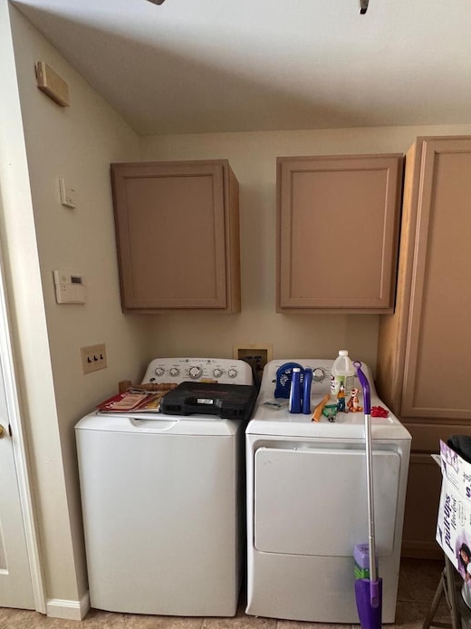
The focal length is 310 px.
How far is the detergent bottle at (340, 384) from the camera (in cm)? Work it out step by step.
Opposite edges: (343, 349), (344, 411)
True size ≈ 29.8 cm
Size in the image = √((344 − 343)² + (411 − 349)²) = 62 px
Distance = focal length × true size ÷ size in the image = 310 × 29.8 ÷ 62 = 149.0 cm
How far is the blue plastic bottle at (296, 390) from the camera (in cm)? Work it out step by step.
Opposite edges: (296, 366), (294, 413)
True size ≈ 21.8 cm
Size in the image = √((296 − 294)² + (413 − 366)²) = 47 px
Distance = focal length × true size ÷ size in the image = 310 × 21.8 ÷ 47 = 143.8 cm
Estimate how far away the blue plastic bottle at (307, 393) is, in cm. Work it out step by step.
Opposite edges: (308, 367), (306, 414)
True size ≈ 22.0 cm
Size in the image = √((308 − 306)² + (414 − 367)²) = 47 px
Distance = focal length × true size ÷ size in the image = 310 × 22.0 ÷ 47 = 145.1 cm
